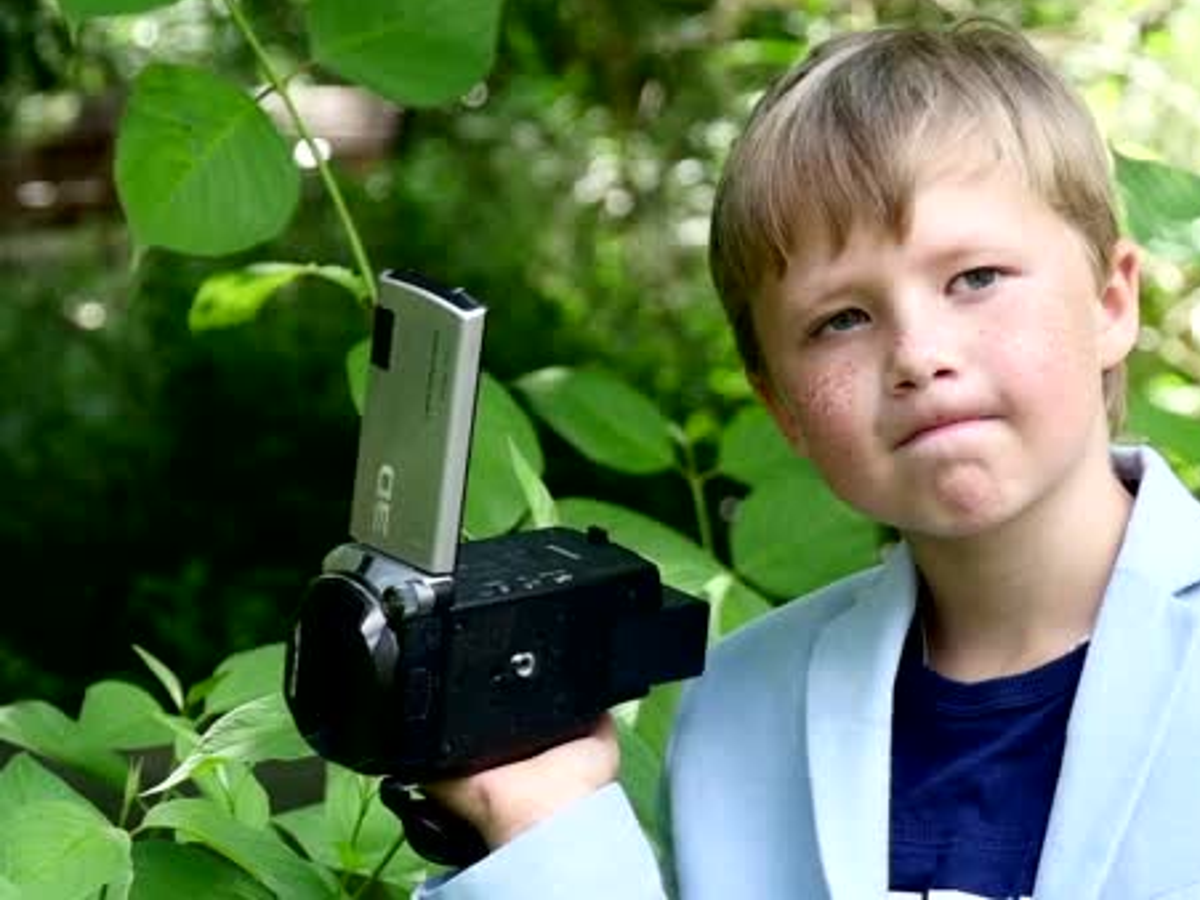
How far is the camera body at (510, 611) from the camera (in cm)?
133.7
